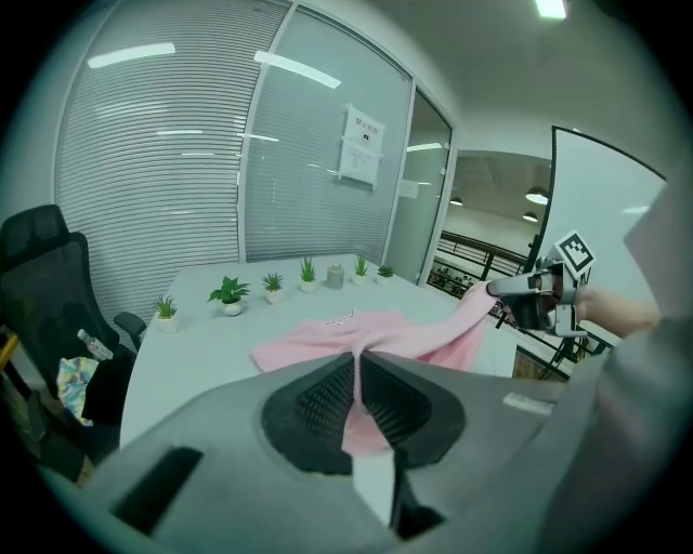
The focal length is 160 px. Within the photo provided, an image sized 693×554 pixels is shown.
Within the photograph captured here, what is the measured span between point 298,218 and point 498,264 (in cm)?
230.3

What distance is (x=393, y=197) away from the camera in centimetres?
127.0

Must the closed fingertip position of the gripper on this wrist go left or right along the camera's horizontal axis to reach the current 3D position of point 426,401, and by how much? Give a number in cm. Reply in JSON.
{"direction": "right", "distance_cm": 2.3}

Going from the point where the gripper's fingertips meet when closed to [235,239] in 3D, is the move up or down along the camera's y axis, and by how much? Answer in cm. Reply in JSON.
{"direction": "up", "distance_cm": 22.8}

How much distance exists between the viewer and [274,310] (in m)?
0.456

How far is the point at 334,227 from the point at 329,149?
0.484 m

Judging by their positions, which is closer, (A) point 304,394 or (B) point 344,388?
(A) point 304,394

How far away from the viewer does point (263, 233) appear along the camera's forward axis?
80.2cm

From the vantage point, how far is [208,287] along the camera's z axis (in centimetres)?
48.9

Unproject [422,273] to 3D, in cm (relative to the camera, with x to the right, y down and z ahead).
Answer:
(100.0, -1.0, 219.3)

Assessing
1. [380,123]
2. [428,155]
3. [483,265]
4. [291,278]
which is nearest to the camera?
[291,278]

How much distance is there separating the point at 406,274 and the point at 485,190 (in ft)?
15.680

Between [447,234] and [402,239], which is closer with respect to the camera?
[402,239]

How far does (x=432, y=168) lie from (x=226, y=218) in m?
2.058

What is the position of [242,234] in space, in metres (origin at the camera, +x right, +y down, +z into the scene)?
(-0.552, -0.200, 0.721)

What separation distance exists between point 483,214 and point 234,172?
624.4 cm

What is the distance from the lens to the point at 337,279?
617 millimetres

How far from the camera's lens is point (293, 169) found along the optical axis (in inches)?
29.89

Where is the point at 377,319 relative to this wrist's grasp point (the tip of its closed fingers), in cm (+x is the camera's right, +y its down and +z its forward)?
(6.7, 8.1, 35.5)

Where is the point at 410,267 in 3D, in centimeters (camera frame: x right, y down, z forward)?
(77.5, -8.0, 206.9)

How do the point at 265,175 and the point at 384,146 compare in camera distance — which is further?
the point at 384,146

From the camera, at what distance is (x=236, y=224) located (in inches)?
27.42

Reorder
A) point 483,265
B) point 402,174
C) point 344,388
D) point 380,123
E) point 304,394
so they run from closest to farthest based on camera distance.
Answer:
1. point 304,394
2. point 344,388
3. point 380,123
4. point 402,174
5. point 483,265

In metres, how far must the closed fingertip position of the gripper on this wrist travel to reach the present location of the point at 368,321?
0.348

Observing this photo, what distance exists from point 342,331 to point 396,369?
31.9cm

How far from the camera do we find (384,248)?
1.446m

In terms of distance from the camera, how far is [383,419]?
0.082m
